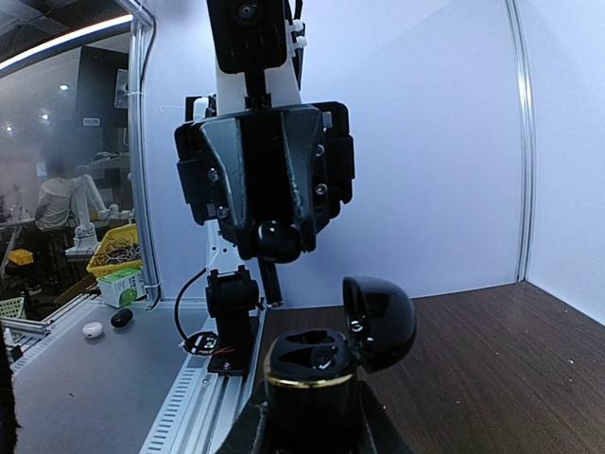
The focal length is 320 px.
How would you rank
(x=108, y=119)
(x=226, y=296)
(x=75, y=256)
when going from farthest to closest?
(x=75, y=256) → (x=108, y=119) → (x=226, y=296)

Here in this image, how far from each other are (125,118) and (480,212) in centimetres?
100.6

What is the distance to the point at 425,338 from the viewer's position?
54.5cm

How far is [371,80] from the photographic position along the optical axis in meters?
0.69

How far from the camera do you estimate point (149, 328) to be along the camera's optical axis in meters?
0.61

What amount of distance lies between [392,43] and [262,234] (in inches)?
29.43

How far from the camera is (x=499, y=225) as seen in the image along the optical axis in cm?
76.2

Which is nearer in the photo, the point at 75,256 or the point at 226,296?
the point at 226,296

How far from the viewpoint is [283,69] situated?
0.17m

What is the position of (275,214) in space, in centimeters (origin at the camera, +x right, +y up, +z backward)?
(-1.8, 0.6, -18.1)

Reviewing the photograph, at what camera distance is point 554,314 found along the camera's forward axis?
0.54 metres

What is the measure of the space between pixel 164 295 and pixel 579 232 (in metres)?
1.04

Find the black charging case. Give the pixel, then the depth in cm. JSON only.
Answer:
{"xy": [312, 378], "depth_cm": 6.3}

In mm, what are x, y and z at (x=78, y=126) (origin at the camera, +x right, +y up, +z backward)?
(-600, 259, -668)

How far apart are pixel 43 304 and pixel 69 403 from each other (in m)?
2.68

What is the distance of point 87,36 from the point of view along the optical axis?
7.185 feet

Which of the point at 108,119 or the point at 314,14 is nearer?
the point at 314,14

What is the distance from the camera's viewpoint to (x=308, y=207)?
0.11 m
